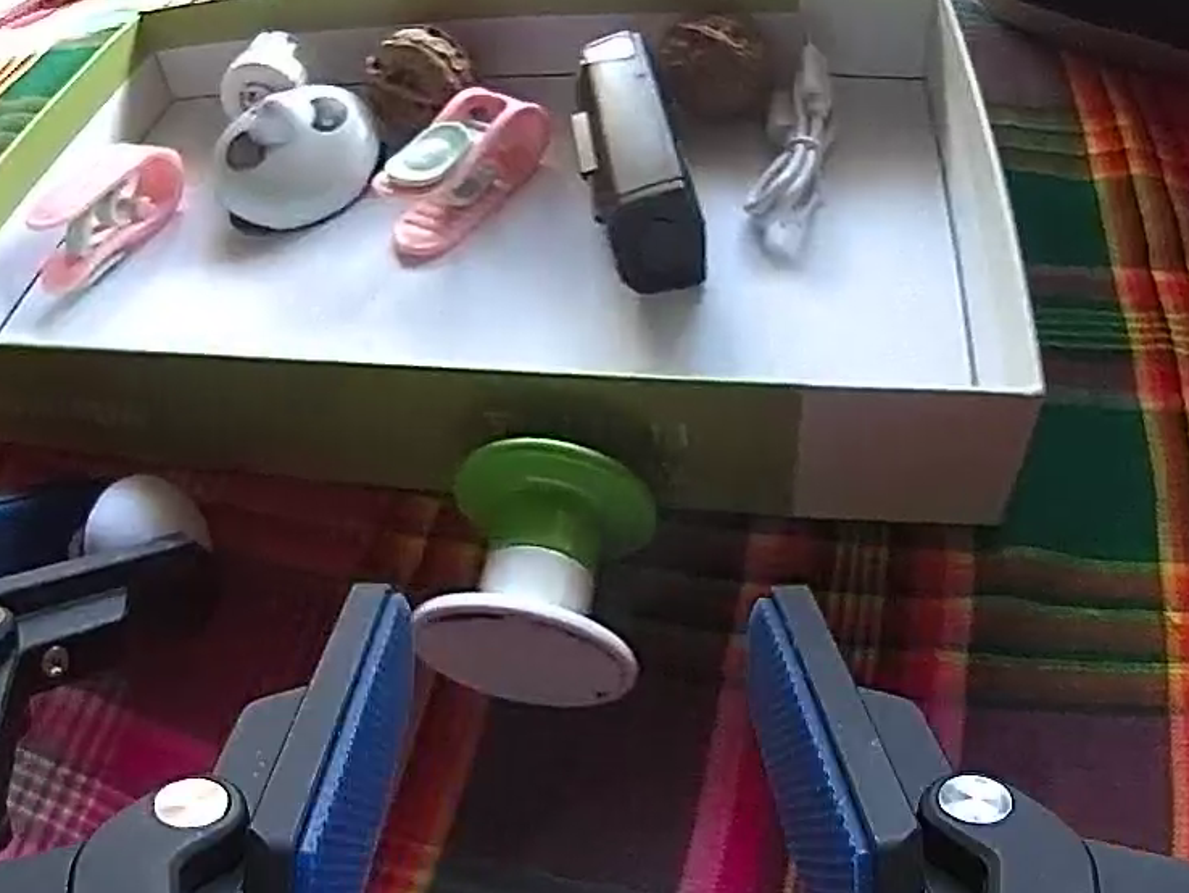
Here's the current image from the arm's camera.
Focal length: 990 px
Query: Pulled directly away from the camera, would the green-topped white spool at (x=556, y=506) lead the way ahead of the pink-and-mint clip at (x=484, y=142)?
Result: no
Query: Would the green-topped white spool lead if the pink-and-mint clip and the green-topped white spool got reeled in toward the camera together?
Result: yes
